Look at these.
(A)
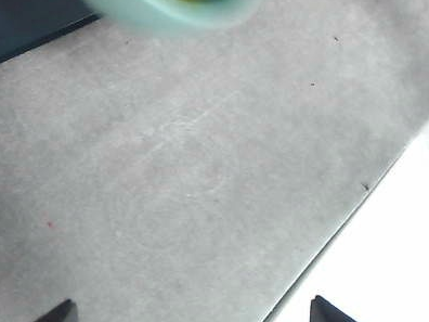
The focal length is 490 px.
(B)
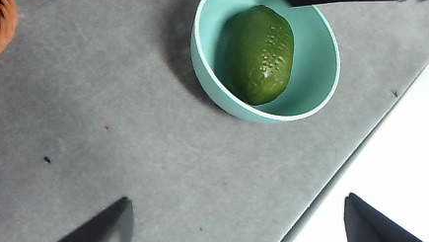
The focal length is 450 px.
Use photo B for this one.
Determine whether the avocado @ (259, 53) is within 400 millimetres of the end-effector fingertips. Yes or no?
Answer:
Yes
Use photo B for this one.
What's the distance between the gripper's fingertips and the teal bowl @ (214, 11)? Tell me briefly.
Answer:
roughly 257 millimetres
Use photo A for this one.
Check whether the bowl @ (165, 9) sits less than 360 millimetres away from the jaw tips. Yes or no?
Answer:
Yes
